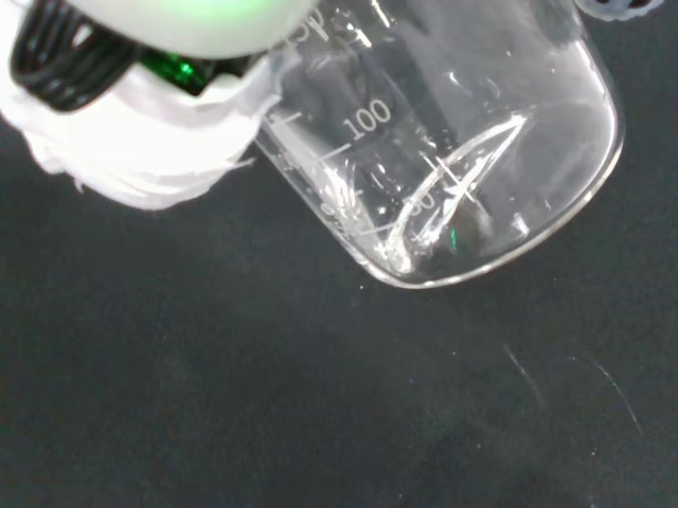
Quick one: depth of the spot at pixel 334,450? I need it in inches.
Approx. 8.4 in.
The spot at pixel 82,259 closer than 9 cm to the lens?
No.
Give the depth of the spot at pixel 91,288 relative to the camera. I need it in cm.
Approx. 21.7 cm.
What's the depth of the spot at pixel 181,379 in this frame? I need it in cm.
Approx. 21.2 cm.
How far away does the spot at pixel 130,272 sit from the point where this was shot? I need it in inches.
Approx. 8.7 in.
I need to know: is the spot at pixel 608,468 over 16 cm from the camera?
Yes.
